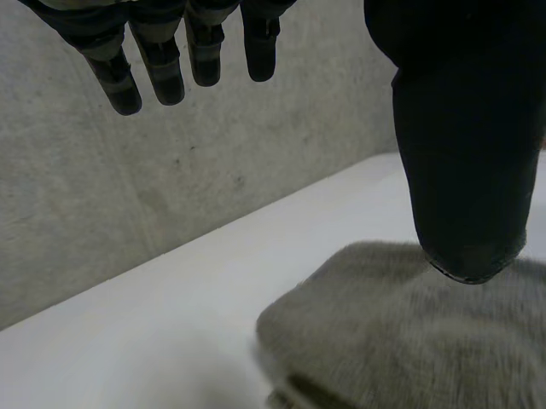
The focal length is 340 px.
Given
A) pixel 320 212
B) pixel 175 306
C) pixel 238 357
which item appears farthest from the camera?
pixel 320 212

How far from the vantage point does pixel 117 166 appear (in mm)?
568

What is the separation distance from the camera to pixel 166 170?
617 mm

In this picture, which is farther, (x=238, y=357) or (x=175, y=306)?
(x=175, y=306)

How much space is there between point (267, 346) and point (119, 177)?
41.2 centimetres

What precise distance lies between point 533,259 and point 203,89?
0.570m

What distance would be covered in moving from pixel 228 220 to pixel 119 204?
0.214 meters

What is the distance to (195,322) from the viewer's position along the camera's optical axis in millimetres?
385

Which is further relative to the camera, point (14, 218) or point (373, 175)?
point (373, 175)

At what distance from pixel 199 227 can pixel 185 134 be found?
0.601ft

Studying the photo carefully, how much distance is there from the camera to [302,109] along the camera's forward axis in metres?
0.784

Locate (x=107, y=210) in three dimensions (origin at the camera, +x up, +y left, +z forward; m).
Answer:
(-0.005, 0.282, 0.566)

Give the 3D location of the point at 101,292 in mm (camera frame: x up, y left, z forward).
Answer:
(-137, 274, 531)

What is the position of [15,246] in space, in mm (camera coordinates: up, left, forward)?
(-59, 388, 499)

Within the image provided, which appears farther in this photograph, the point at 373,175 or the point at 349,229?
the point at 373,175

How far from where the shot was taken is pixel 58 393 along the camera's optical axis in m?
0.333

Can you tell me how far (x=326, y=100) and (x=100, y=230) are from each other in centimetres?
58.2

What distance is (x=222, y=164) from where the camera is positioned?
680 mm

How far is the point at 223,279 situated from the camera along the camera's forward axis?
0.467m

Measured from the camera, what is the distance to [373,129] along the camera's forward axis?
938 mm

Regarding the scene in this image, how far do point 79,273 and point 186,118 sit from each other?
0.329m

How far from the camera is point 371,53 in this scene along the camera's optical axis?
0.897m

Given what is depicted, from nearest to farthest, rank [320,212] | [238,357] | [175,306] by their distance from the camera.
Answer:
[238,357] → [175,306] → [320,212]
